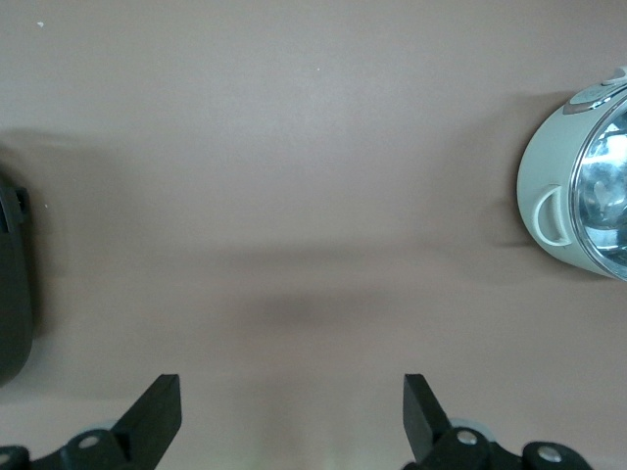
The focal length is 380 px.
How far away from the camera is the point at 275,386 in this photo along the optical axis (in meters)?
0.61

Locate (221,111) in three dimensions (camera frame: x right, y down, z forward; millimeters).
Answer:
(-132, -179, 527)

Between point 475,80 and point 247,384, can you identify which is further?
point 247,384

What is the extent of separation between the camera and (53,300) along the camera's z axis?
57.8 cm

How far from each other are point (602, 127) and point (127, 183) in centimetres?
59.9

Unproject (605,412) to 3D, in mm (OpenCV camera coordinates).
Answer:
(478, 286, 622)

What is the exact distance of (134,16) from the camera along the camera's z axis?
0.50 m

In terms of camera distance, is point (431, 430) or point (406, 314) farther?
point (406, 314)

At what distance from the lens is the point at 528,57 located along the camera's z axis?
1.695 ft

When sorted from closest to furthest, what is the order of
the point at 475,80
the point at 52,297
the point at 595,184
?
1. the point at 595,184
2. the point at 475,80
3. the point at 52,297

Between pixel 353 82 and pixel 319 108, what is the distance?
57 millimetres

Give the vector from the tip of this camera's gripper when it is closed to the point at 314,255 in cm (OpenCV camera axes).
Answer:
(0.8, -3.9, 40.3)

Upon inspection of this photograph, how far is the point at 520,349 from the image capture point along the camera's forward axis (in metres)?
0.60

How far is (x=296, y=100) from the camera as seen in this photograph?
0.53 m

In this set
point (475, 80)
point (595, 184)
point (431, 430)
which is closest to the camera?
point (431, 430)

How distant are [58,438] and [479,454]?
2.481 ft

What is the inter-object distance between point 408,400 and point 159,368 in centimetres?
55.1

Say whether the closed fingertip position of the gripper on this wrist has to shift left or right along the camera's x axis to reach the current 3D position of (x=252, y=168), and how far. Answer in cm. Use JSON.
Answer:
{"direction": "left", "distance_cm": 8.1}

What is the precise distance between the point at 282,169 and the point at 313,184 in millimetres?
49

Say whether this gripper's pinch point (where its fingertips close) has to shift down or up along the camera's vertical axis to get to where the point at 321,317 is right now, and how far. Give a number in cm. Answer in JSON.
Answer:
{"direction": "down", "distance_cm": 5.9}

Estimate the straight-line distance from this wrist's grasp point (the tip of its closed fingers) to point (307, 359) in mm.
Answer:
454

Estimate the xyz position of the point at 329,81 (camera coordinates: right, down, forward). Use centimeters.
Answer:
(1.8, -21.7, 52.1)

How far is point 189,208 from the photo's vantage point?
55.3 centimetres

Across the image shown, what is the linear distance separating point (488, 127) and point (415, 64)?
0.446 ft

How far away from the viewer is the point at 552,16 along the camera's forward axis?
508 mm

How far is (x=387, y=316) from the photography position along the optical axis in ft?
1.93

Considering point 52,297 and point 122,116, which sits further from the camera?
point 52,297
